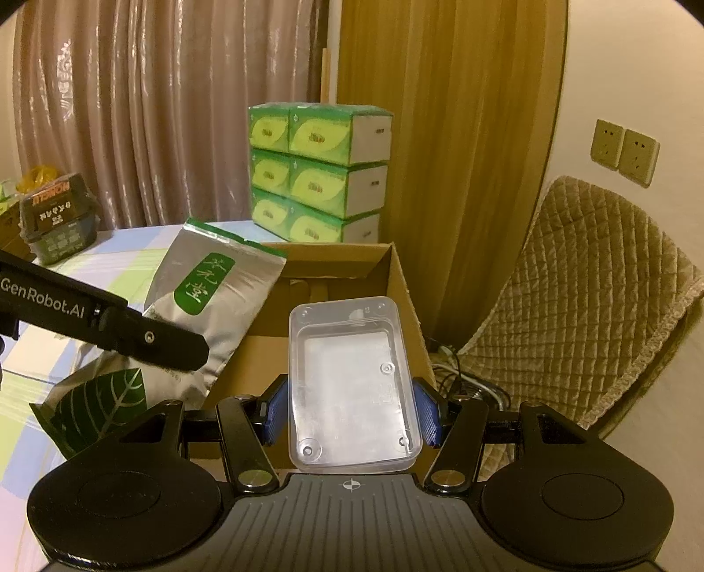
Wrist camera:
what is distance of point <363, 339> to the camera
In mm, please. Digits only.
143

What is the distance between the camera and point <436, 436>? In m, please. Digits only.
0.095

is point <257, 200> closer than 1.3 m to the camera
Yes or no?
yes

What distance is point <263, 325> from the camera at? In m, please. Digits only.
0.388

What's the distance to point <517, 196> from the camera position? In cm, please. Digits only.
68.8

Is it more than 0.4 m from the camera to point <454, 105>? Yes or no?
yes

